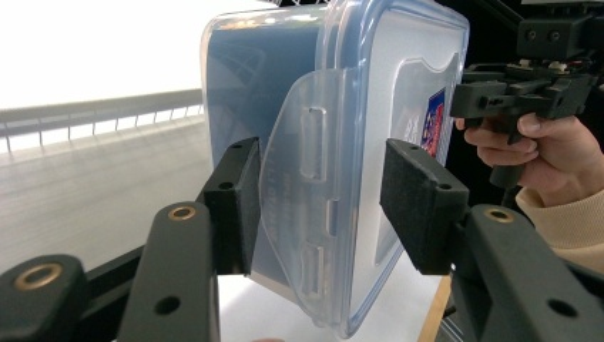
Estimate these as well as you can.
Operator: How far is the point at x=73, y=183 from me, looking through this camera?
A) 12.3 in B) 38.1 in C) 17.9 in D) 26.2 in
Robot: A)
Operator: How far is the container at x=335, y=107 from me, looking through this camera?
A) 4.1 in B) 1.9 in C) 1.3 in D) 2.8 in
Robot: A)
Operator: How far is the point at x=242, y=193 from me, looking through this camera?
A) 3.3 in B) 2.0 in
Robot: A)
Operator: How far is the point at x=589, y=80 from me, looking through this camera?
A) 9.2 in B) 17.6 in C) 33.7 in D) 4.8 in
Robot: A)
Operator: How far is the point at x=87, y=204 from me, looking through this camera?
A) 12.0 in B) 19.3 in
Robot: A)
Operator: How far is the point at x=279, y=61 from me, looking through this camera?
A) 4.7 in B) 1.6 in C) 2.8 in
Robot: A)
